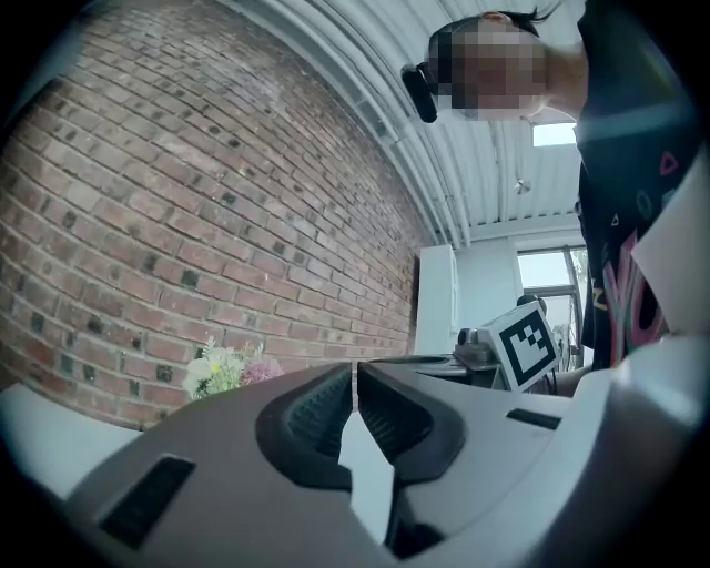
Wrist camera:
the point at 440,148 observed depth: 117.5 cm
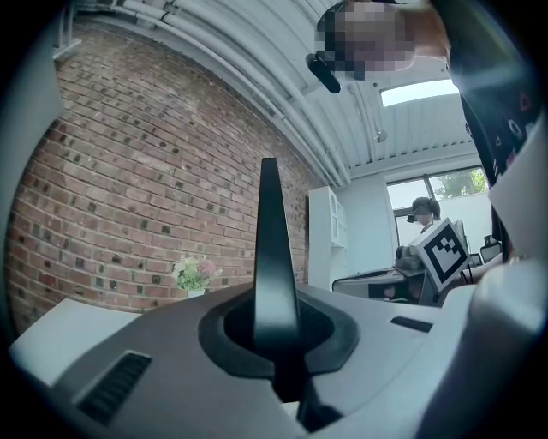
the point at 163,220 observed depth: 52.3 cm
